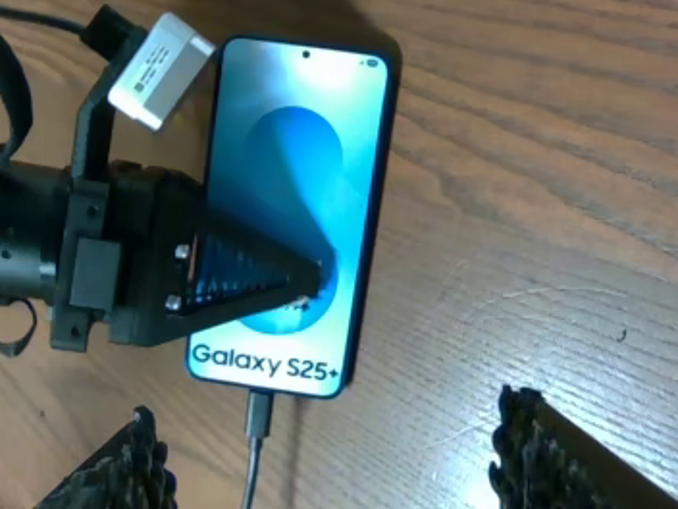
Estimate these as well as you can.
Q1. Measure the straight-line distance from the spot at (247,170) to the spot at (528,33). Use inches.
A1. 5.1 inches

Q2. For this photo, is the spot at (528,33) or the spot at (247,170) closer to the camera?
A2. the spot at (528,33)

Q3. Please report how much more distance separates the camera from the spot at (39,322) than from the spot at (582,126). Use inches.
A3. 9.7 inches

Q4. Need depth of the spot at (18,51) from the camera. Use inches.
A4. 18.3 inches

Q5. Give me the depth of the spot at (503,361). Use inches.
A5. 9.8 inches

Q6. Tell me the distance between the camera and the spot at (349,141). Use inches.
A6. 10.6 inches

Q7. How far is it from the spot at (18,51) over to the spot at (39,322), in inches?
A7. 8.3 inches

